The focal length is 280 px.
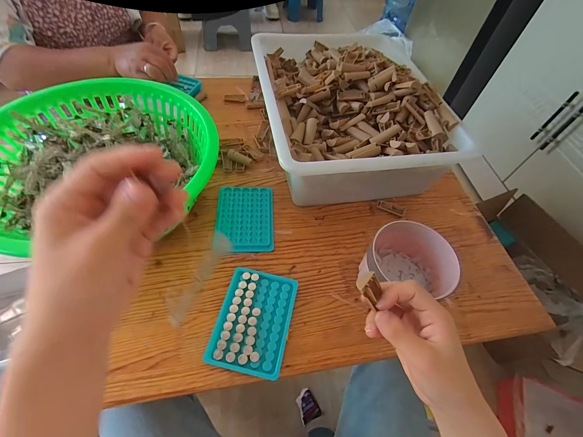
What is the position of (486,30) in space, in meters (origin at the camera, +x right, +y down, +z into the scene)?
(0.758, -0.734, 1.082)

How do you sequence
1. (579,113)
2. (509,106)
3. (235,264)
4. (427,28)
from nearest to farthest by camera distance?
(235,264) → (579,113) → (509,106) → (427,28)

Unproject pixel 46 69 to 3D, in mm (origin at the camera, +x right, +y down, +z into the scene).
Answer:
(-509, -308, 576)

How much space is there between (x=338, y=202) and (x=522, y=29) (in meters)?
1.08

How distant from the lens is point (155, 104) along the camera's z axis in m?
0.48

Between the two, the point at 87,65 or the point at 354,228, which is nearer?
the point at 354,228

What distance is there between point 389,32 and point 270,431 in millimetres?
1750

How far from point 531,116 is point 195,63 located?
5.564 feet

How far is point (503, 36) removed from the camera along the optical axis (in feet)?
3.41

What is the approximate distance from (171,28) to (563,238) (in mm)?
1915

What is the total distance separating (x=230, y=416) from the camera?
746 mm

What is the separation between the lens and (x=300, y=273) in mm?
425

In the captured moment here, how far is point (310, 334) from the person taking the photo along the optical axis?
1.233 ft

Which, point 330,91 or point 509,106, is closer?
point 330,91

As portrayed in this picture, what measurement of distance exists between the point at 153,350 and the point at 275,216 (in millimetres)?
259

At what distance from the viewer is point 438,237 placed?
379 mm

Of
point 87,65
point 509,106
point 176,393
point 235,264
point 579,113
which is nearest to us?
point 176,393

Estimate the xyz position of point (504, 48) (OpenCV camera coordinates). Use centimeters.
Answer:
(80.2, -64.1, 104.7)

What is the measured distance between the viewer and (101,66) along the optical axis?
57.7cm

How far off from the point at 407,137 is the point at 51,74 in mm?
723

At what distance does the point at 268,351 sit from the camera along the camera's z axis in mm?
354

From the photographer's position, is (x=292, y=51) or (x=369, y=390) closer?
(x=369, y=390)

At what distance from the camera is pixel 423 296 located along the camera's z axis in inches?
9.34
